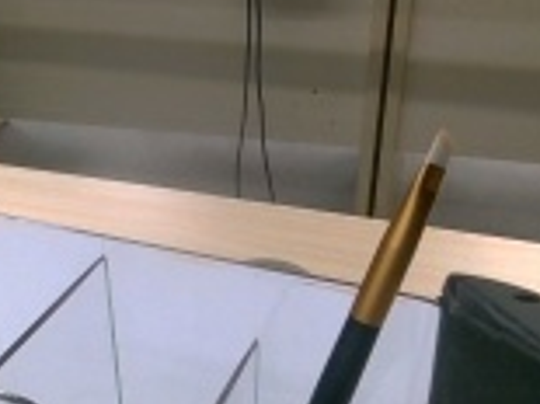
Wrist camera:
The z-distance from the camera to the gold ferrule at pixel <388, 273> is 158 mm.
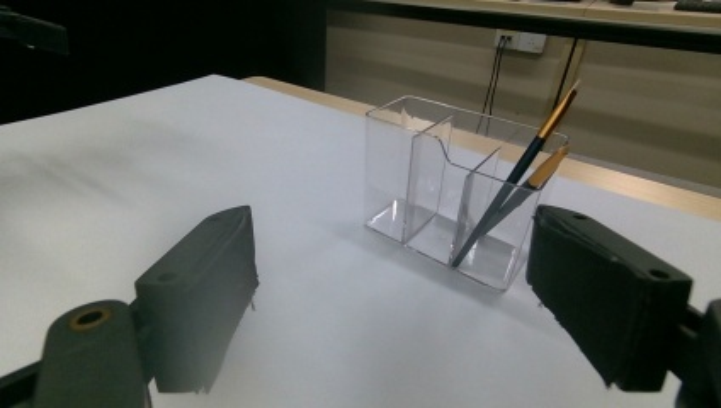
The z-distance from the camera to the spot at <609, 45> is 1210 mm.
